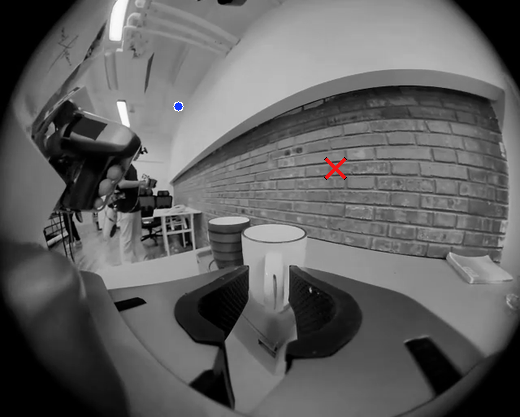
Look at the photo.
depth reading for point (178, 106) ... 208.1 cm
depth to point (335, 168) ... 46.8 cm
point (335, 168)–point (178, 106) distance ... 363.7 cm
